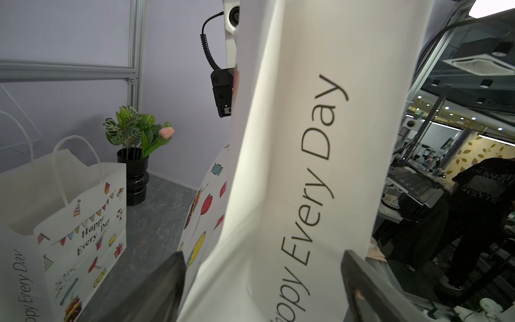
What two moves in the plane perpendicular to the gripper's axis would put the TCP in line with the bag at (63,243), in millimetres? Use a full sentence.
It's 329 mm left and 167 mm down in the gripper's frame.
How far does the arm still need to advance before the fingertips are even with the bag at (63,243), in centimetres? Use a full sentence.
Measured along the approach axis, the fingertips are short of the bag at (63,243) by 14.8 cm.
